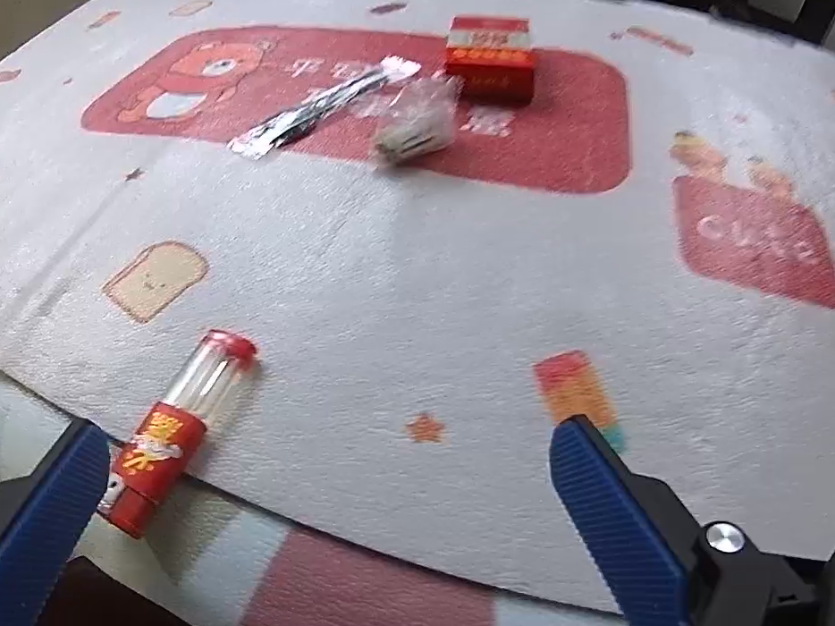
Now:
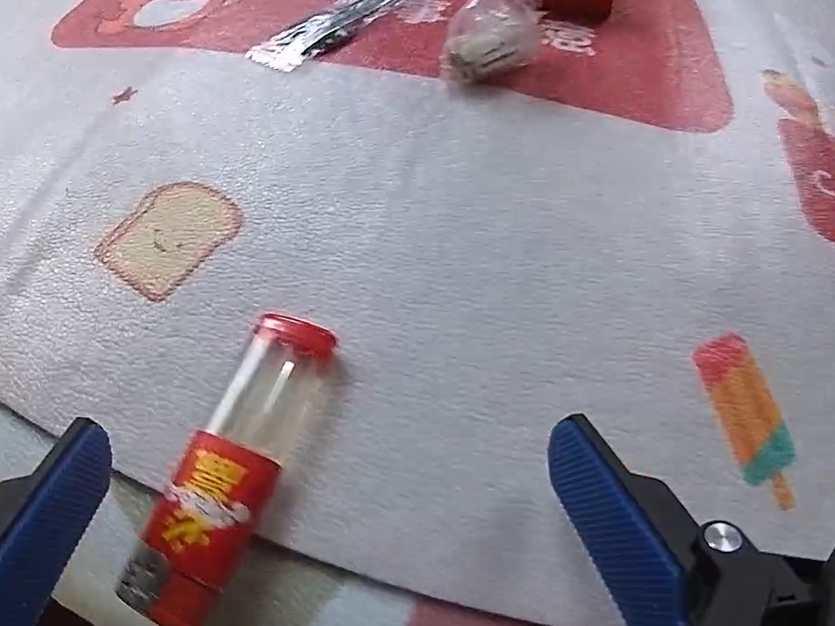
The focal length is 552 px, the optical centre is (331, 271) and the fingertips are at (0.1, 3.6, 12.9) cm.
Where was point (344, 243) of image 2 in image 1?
[276, 286]
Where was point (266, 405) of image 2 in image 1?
[202, 390]
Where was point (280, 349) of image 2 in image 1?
[217, 353]
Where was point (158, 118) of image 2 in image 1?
[157, 193]
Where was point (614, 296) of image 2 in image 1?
[479, 323]
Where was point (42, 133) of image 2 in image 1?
[69, 201]
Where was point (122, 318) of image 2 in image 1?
[118, 333]
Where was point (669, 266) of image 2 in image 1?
[532, 301]
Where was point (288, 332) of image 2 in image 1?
[223, 341]
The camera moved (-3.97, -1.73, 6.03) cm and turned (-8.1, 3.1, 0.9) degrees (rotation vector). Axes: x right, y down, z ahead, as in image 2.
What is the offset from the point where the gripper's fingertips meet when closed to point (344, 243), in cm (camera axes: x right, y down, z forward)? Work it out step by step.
In image 1: (276, 286)
Lens distortion: small
Corrected for the turn = (276, 286) rotated by (8.1, -3.1, -0.9) degrees = (245, 209)
Parallax in x = 245 - 344 = -99 px
Pixels from centre = 245 - 331 = -86 px
Depth = (focal length × move right - pixels from centre × move ahead) / parallax = (552 × (-3.97) - (-86) × 6.03) / (-99) = (-2191.44 - (-518.58)) / (-99) = -1672.86 / (-99) = 16.9 cm
Right of the camera = (x - centre x) × depth / focal length = (344 - 331) × 16.9 / 552 = 0.4 cm
Down from the camera = (y - centre y) × depth / focal length = (243 - 271) × 16.9 / 552 = -0.9 cm
Offset = (right, down, depth) - fingertips = (0.4, -0.9, 16.9) - (0.1, 3.6, 12.9) = (0.3, -4.5, 4.0) cm
Would the fingertips close on that exact spot? no
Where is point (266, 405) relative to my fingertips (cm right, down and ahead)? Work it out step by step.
In image 1: (202, 390)
Lens distortion: small
Corrected for the turn = (202, 390) rotated by (8.1, -3.1, -0.9) degrees = (174, 314)
Parallax in x = 174 - 266 = -92 px
Pixels from centre = 174 - 331 = -157 px
Depth = (focal length × move right - pixels from centre × move ahead) / parallax = (552 × (-3.97) - (-157) × 6.03) / (-92) = (-2191.44 - (-946.71)) / (-92) = -1244.73 / (-92) = 13.5 cm
Right of the camera = (x - centre x) × depth / focal length = (266 - 331) × 13.5 / 552 = -1.6 cm
Down from the camera = (y - centre y) × depth / focal length = (405 - 271) × 13.5 / 552 = 3.3 cm
Offset = (right, down, depth) - fingertips = (-1.6, 3.3, 13.5) - (0.1, 3.6, 12.9) = (-1.7, -0.3, 0.6) cm
Would the fingertips close on that exact spot? maybe
